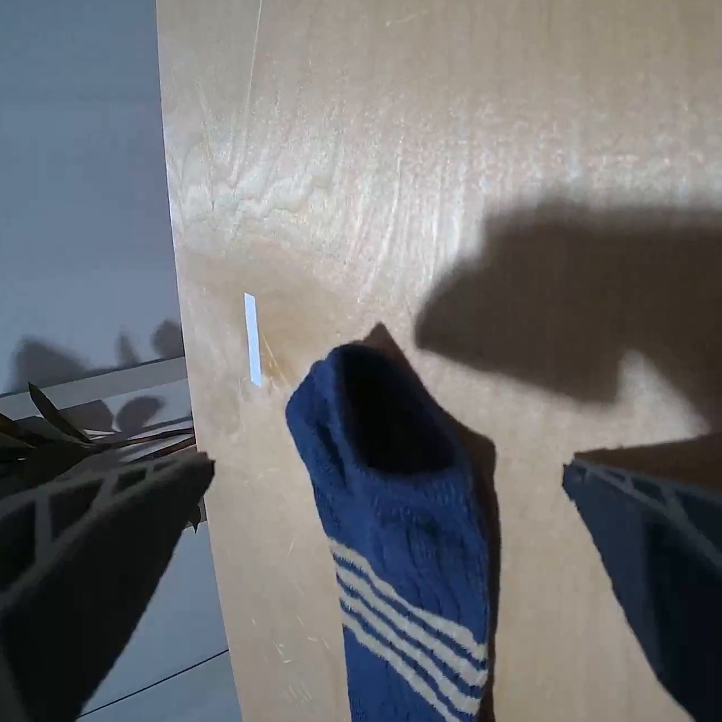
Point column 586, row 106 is 0.0 centimeters above the work surface.
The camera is 10.0 centimeters above the work surface.
